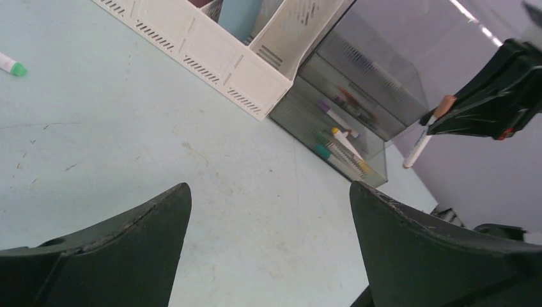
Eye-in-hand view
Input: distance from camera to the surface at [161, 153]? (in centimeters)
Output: 31.4
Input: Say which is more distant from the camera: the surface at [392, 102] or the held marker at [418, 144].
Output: surface at [392, 102]
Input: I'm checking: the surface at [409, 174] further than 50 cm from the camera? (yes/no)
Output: Yes
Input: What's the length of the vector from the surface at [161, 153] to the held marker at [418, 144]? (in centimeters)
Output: 33.3
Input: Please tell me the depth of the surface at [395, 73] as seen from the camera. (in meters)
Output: 0.628
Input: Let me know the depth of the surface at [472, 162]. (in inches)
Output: 27.0
